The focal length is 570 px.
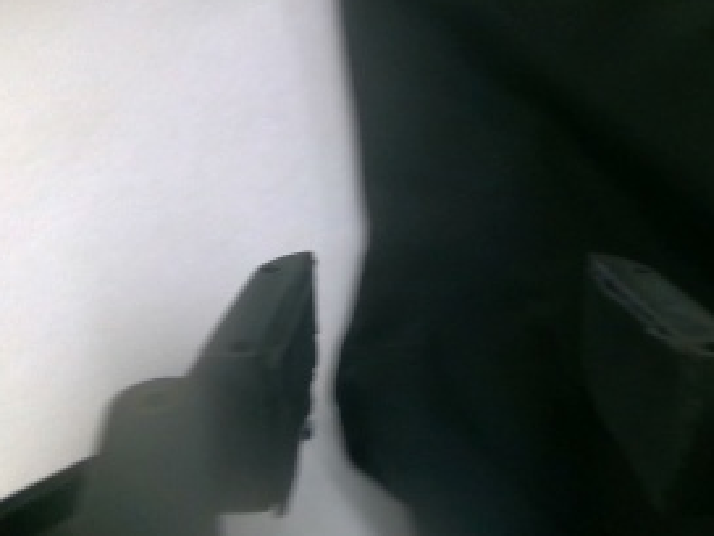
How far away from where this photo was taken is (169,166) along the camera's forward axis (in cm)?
17.5

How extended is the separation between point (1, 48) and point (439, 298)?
172mm

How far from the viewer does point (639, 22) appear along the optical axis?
0.584 ft

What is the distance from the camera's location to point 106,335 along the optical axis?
0.153 meters

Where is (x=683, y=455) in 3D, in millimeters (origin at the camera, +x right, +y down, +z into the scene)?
(40, 23, 66)

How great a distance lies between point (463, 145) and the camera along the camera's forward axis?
167 mm

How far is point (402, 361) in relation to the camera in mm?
134

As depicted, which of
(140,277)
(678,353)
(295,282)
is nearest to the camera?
(678,353)

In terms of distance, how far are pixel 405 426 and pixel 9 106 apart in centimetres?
16.1

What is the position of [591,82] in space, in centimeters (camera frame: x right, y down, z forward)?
(7.2, -5.7, 16.9)

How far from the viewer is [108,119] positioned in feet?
0.601

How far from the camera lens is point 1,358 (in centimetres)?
15.2

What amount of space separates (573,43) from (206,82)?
119 mm

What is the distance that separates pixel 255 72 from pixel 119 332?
0.093 m

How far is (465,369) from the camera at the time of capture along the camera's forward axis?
133 millimetres

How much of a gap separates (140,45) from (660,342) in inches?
7.40

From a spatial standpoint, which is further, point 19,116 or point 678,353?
point 19,116

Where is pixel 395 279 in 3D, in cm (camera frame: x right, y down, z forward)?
(1.0, 0.3, 14.8)

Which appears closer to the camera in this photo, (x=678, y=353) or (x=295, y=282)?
(x=678, y=353)

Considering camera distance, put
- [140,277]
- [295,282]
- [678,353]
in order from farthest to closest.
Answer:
[140,277] → [295,282] → [678,353]

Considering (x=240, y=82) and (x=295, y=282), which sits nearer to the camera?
(x=295, y=282)

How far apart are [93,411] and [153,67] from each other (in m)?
0.112

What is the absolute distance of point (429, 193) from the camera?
16.2 centimetres
